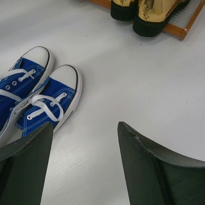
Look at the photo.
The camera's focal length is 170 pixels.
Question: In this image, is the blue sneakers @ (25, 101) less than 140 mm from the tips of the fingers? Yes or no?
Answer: no

